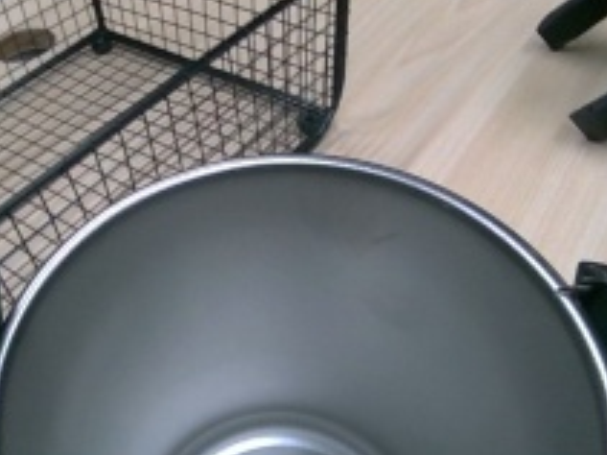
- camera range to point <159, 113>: 390 millimetres
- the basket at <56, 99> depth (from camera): 407 millimetres
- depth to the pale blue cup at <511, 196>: not in view
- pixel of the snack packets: not visible
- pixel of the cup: no cup visible
